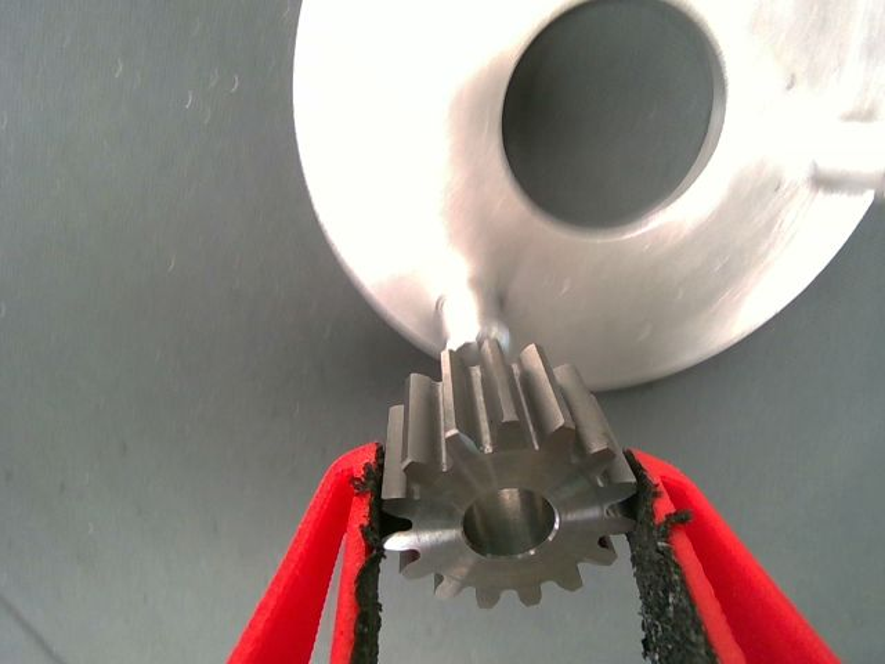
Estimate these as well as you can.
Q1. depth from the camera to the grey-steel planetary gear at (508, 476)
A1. about 8.1 centimeters

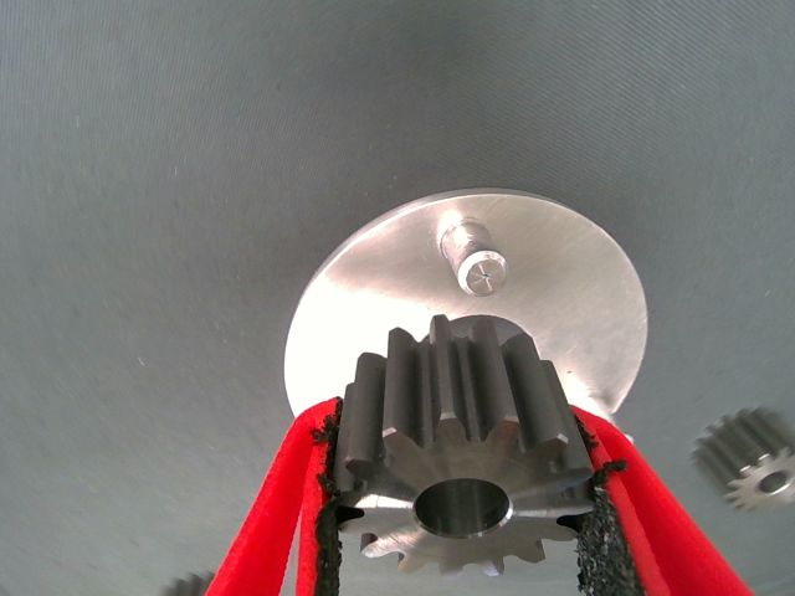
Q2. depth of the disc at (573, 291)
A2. about 16.5 centimeters

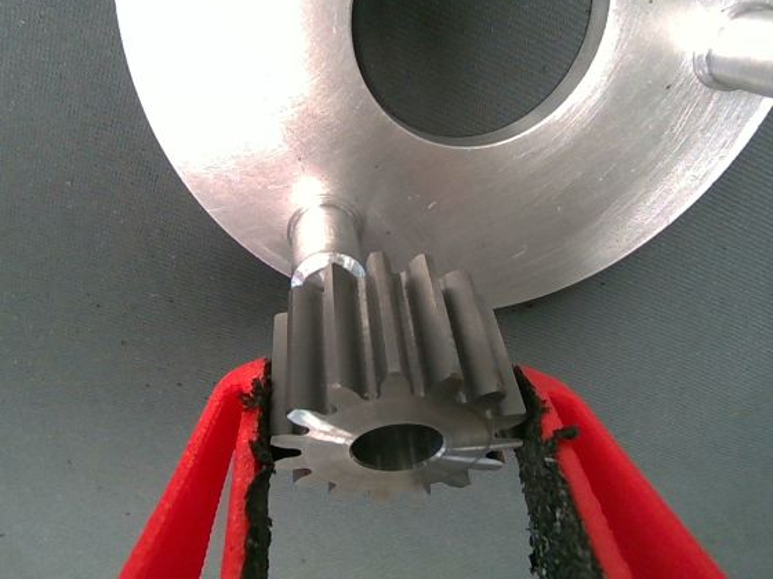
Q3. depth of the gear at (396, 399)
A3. about 7.7 centimeters

